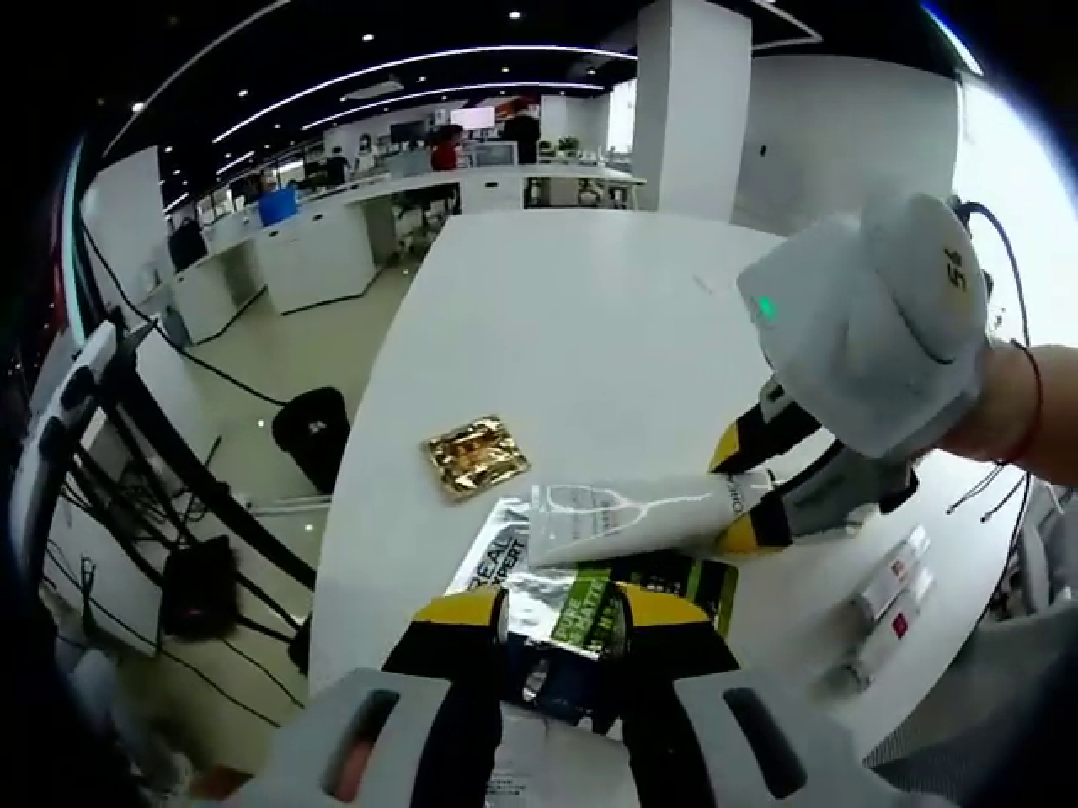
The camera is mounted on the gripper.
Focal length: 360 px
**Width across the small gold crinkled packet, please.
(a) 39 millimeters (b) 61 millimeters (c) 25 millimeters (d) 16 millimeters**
(b) 61 millimeters

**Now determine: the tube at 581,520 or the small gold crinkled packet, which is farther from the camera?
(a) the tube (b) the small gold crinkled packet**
(b) the small gold crinkled packet

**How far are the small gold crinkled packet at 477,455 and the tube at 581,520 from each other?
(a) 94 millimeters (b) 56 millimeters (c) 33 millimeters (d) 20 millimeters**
(a) 94 millimeters

